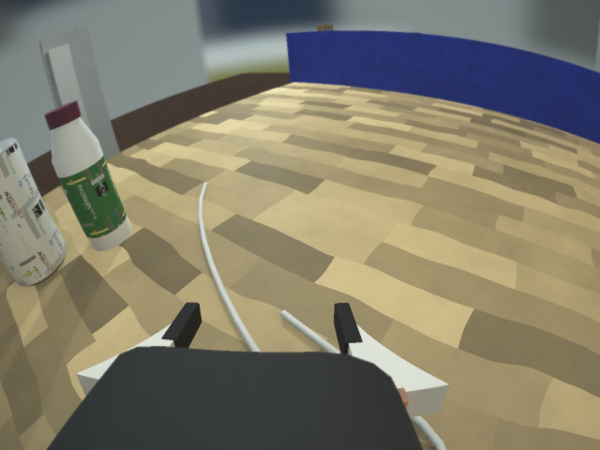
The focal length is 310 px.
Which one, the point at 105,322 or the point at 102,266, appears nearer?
the point at 105,322

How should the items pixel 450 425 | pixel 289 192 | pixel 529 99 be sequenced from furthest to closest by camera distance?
1. pixel 529 99
2. pixel 289 192
3. pixel 450 425

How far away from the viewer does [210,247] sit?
0.232m

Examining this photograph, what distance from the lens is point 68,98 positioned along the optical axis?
51.59 inches

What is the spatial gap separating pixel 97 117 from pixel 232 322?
2696mm

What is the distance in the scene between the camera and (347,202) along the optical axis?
26.8cm

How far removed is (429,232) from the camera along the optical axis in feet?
0.737

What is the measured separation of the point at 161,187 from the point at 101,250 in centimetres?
11.2

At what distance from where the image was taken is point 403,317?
6.54 inches

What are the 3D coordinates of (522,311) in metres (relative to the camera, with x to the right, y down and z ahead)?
(0.141, 0.055, 0.154)

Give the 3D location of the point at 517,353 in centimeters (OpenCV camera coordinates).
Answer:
(12.2, 7.2, 13.2)

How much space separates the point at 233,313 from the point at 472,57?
61.6cm

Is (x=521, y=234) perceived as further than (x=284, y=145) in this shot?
No

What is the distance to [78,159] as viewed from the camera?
190mm

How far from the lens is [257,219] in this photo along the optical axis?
257mm

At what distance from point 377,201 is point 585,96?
52.7 cm

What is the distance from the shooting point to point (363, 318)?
0.554 ft
